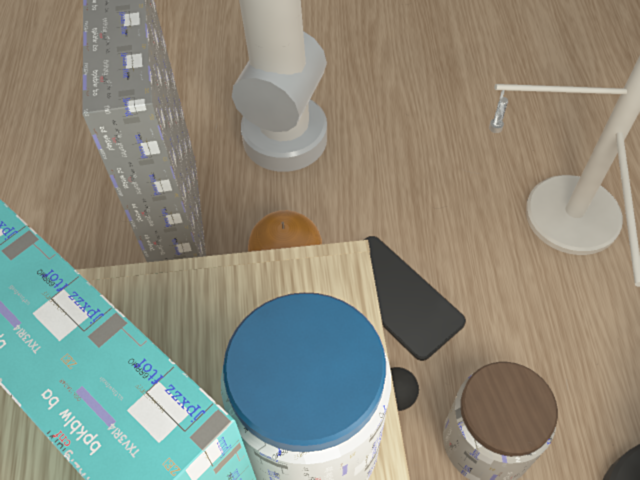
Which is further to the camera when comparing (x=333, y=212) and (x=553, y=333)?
(x=333, y=212)

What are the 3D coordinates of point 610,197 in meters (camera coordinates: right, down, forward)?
(0.344, -0.050, 0.818)

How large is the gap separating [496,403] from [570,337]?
19.0cm

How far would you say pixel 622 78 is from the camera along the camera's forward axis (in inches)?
37.16

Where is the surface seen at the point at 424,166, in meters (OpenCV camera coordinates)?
(0.131, -0.092, 0.865)

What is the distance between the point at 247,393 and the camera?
338 millimetres

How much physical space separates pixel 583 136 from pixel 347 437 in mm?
683

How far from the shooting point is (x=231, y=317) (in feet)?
1.670

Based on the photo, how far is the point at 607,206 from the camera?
81.1 cm

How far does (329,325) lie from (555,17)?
32.55 inches

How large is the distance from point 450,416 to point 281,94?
1.242 ft

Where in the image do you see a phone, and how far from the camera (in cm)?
[411,304], 75.1 cm

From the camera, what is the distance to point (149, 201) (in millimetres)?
619

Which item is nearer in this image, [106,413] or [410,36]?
[106,413]

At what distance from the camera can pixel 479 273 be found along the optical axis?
781 millimetres

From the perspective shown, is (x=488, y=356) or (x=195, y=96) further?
(x=195, y=96)

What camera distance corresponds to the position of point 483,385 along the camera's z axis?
599 mm

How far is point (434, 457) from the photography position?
0.670 m
